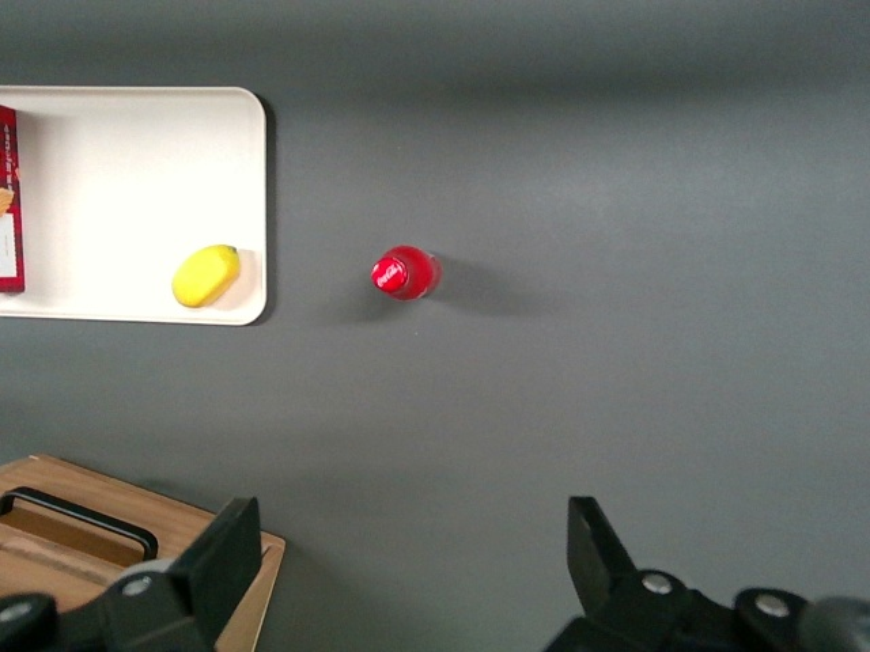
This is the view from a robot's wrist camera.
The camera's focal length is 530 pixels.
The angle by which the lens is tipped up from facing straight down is 8 degrees.
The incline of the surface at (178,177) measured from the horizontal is 1 degree.
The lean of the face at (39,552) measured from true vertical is 22 degrees.
